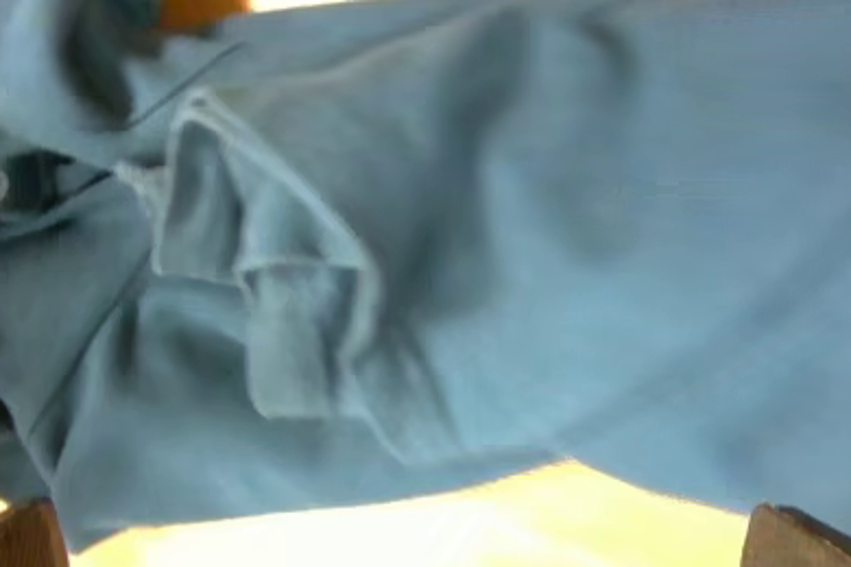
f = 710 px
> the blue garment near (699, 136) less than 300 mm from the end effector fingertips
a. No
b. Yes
b.
